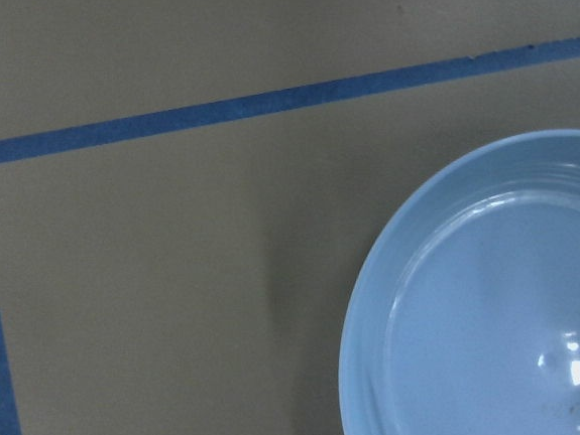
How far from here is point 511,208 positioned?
0.210 meters

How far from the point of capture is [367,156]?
0.213 metres

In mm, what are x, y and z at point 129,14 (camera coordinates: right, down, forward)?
(-71, -90, 207)

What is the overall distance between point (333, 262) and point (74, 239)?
4.41 inches

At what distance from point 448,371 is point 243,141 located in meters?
0.136

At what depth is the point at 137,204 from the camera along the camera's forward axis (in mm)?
202

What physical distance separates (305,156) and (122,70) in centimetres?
8.8

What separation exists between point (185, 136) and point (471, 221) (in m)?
0.132

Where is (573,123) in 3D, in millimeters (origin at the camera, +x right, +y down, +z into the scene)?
(135, -45, 223)

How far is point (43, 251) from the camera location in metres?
0.198

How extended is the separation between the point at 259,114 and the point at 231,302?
0.084m

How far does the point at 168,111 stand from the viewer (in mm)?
206

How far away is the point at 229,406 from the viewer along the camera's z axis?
20.1 cm

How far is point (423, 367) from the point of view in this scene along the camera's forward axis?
20.4 centimetres

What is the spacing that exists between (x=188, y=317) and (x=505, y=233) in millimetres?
145

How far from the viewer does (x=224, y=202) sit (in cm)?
20.6

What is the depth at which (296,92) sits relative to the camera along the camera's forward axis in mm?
212

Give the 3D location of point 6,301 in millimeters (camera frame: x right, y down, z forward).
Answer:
(-119, 35, 195)
